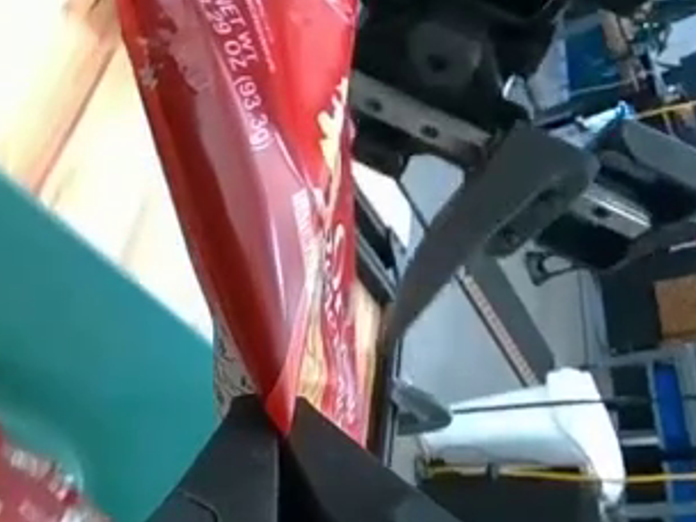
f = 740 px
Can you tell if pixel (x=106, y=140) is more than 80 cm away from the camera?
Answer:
Nope.
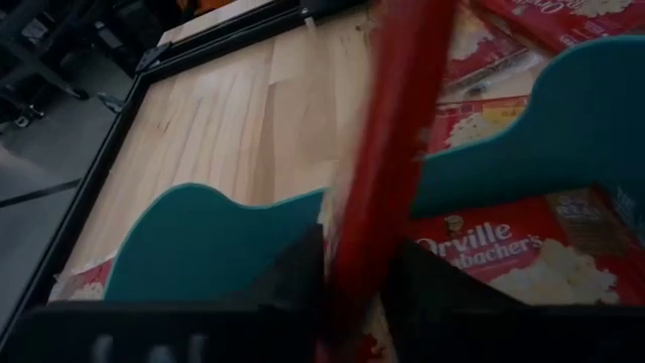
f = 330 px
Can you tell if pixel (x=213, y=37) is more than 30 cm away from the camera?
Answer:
Yep.
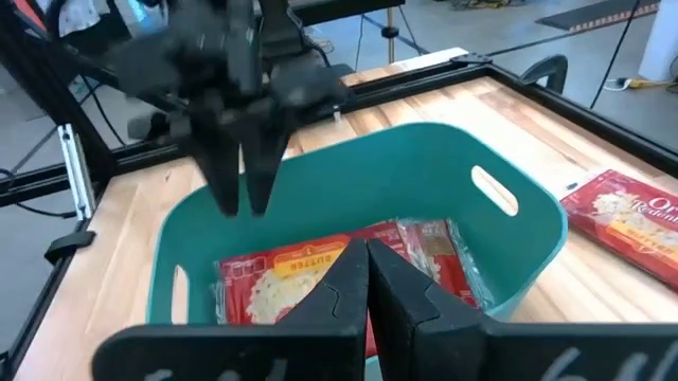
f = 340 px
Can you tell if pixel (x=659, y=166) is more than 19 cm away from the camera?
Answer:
Yep.
